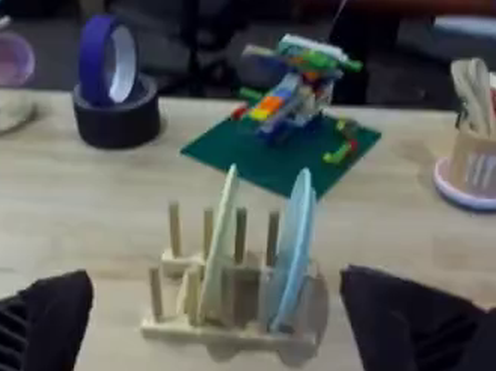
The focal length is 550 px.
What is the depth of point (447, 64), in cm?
250.5
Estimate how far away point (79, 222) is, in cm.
50.9
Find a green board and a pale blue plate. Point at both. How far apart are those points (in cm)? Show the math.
Green board: pixel (228, 147), depth ~ 59.3 cm
Pale blue plate: pixel (288, 276), depth ~ 33.0 cm
Offset in the image plane ~ 12.5 cm
Depth offset = 59.3 - 33.0 = 26.3 cm
Straight-line distance = sqrt(offset in the image plane**2 + depth offset**2) = sqrt(12.5**2 + 26.3**2) = 29.1 cm
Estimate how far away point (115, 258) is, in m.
0.474
